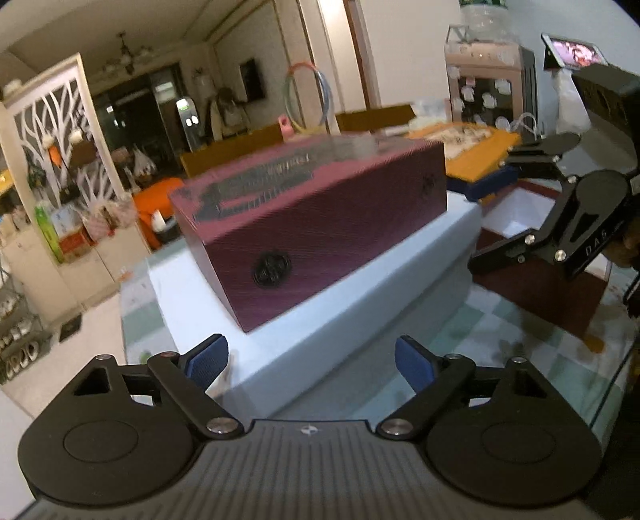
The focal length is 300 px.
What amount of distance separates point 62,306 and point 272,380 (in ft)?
8.347

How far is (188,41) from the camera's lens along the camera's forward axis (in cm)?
362.5

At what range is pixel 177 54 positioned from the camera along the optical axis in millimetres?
3680

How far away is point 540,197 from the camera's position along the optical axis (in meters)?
0.361

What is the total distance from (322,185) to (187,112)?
5.306 metres

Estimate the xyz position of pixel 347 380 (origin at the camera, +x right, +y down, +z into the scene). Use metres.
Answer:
(0.027, 0.084, 0.211)

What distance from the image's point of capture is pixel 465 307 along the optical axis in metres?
0.310

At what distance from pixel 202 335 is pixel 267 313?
0.052 m

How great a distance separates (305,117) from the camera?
10.106ft

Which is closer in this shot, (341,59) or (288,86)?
(341,59)

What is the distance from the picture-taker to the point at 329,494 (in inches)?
1.56

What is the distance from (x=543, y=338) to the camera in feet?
0.791

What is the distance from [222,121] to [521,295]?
4.756 metres

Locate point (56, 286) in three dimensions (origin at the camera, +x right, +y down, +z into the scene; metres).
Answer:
(-1.986, 0.148, 1.674)

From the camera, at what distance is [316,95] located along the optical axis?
274.9 centimetres

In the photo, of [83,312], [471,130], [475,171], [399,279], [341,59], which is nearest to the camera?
[399,279]

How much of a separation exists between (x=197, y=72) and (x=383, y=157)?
17.933 feet

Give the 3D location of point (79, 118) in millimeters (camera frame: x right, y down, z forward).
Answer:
(-1815, -1165, 1566)

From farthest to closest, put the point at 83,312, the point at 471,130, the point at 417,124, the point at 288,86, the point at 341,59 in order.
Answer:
1. the point at 288,86
2. the point at 341,59
3. the point at 83,312
4. the point at 417,124
5. the point at 471,130

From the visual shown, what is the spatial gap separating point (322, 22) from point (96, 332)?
10.559 ft

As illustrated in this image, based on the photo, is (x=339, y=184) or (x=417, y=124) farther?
(x=417, y=124)

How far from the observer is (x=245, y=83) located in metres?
3.529

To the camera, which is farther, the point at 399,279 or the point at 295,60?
the point at 295,60
